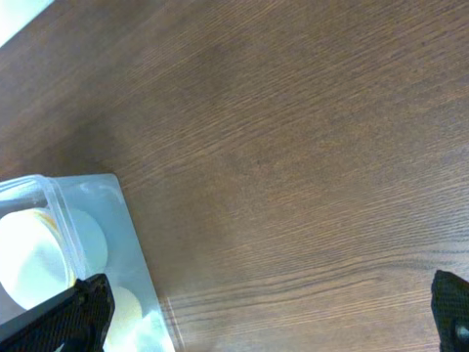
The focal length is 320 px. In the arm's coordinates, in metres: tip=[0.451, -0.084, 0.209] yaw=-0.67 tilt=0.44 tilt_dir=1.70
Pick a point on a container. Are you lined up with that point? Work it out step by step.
Container: pixel (70, 196)
Where the gripper would land: (339, 184)
Offset right in the picture ≈ -0.256 m
Offset up in the picture ≈ -0.015 m
Picture right, in the arm's axes = (cos(yaw), sin(yaw)) = (cos(-0.67), sin(-0.67)) = (0.784, -0.621)
Picture up, in the arm's axes = (-sin(yaw), cos(yaw)) = (0.621, 0.784)
Move = offset right * picture right + offset up * picture up = -0.256 * (0.784, -0.621) + (-0.015) * (0.621, 0.784) = (-0.210, 0.147) m
Goal = tip + move = (0.451, -0.084) + (-0.210, 0.147) = (0.241, 0.063) m
Length of the move = sqrt((-0.210)^2 + 0.147^2) = 0.256 m
Lined up (within 0.02 m)? 0.256 >= 0.02, so no
